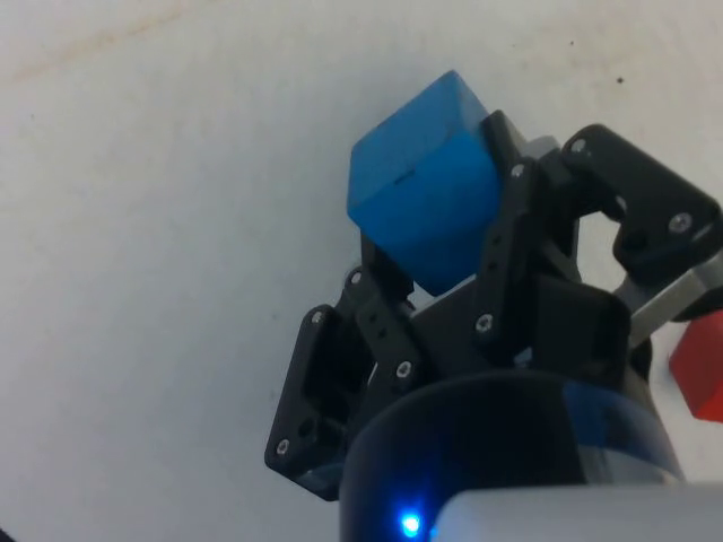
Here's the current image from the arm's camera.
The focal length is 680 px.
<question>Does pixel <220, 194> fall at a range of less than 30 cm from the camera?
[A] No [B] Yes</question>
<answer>A</answer>
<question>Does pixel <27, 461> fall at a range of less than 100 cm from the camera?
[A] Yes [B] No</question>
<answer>A</answer>
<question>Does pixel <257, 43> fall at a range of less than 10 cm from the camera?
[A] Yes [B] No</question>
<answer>B</answer>
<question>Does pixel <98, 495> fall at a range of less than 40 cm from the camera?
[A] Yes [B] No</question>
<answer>B</answer>
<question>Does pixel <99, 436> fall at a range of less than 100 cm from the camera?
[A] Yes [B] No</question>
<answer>A</answer>
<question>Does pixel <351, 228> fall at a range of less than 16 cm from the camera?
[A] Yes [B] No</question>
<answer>B</answer>
